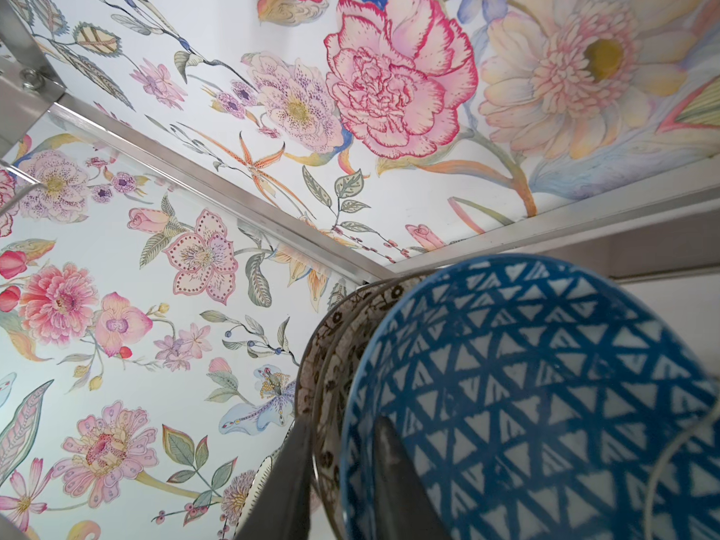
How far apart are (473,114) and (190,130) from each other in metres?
0.420

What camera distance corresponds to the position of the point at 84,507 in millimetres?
522

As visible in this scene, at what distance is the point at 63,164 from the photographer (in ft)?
1.832

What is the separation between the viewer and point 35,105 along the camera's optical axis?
0.558 ft

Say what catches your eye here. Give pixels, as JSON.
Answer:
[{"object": "blue-triangle bowl", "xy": [538, 400]}]

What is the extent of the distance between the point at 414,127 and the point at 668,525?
26.7 centimetres

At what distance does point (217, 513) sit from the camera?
0.588 m

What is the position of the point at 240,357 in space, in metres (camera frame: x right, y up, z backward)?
(-0.239, -0.159, -0.631)

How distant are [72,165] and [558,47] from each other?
30.04 inches

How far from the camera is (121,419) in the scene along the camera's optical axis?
55.2 centimetres

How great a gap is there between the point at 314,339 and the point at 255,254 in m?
0.551

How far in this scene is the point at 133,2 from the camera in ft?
0.957

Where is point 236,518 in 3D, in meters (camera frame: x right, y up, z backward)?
(-0.229, -0.422, -0.598)

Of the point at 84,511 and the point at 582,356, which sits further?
the point at 84,511

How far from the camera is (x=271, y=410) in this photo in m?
0.641

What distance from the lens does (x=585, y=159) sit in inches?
9.45

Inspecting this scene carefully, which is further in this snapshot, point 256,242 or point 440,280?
point 256,242
